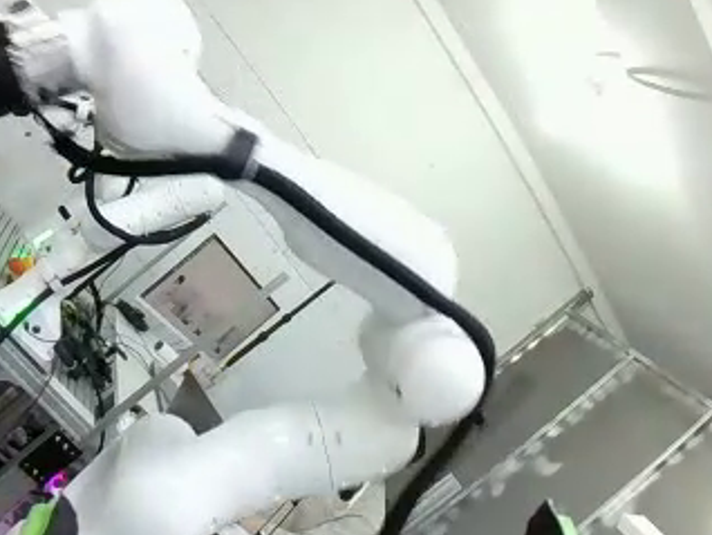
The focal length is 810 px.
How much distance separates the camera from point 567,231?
4.088 m

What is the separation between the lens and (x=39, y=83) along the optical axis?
72.7 cm

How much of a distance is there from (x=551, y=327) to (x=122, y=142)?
150.50 inches

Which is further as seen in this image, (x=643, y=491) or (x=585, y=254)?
(x=585, y=254)

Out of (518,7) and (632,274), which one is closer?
(518,7)

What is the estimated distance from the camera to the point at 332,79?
3.640 m

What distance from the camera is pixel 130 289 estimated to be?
2806mm

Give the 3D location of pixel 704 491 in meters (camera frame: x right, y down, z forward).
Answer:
(1.410, 0.851, 2.959)

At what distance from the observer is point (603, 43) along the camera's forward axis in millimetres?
2976

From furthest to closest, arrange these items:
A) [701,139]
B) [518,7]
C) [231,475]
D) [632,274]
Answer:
1. [632,274]
2. [518,7]
3. [701,139]
4. [231,475]

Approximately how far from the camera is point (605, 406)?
11.973 ft

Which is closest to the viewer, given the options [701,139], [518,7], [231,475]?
[231,475]

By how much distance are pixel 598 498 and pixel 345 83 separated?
2118 millimetres

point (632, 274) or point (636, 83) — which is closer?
point (636, 83)

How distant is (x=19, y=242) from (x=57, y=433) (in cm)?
72.8

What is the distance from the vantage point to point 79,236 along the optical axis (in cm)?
217.2

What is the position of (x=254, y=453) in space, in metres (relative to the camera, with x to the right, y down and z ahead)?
(-0.102, 0.189, 0.809)

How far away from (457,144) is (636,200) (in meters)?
0.946

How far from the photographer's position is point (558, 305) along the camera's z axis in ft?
14.311

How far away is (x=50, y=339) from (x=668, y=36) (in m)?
2.231

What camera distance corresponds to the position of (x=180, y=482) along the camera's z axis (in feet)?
2.582

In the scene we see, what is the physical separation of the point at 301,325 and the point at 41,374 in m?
1.780

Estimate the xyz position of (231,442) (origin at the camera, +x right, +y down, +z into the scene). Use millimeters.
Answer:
(-126, 179, 813)
